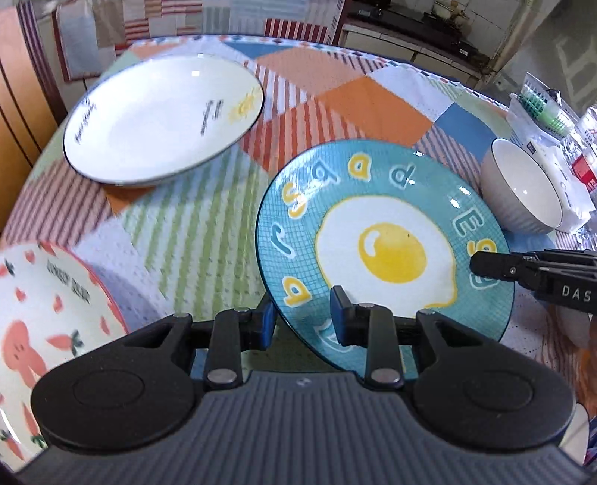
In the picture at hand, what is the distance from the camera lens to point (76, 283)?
13.3 centimetres

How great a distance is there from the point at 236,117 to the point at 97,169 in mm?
136

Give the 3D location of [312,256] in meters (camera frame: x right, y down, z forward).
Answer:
(0.007, 0.018, 0.186)

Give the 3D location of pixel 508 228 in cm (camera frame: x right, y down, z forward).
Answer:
(21.3, -0.2, 22.9)

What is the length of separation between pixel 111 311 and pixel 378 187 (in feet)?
0.717

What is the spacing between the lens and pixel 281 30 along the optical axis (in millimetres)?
929

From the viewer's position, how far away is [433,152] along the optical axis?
0.294 meters

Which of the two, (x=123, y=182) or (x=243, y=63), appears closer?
(x=123, y=182)

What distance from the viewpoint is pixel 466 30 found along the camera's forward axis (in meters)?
1.008

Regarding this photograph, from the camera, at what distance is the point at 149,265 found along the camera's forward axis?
0.174 meters

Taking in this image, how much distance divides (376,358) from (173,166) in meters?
0.208

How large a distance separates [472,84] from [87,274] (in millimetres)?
1588

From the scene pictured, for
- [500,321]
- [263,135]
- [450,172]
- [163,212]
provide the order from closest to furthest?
[500,321] < [163,212] < [450,172] < [263,135]

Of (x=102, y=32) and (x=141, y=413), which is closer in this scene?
(x=141, y=413)

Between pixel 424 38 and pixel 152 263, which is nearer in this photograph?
pixel 152 263

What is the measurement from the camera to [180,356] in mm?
72

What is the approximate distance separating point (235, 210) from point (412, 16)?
4.515ft

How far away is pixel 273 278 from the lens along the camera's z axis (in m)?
0.153

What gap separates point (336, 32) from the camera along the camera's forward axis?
936 millimetres

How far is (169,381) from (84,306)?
0.455 feet

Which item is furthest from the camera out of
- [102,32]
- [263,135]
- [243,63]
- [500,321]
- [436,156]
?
[102,32]

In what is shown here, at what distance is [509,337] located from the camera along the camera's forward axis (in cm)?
18.9

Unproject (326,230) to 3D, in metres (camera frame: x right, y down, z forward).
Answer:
(0.018, 0.000, 0.201)
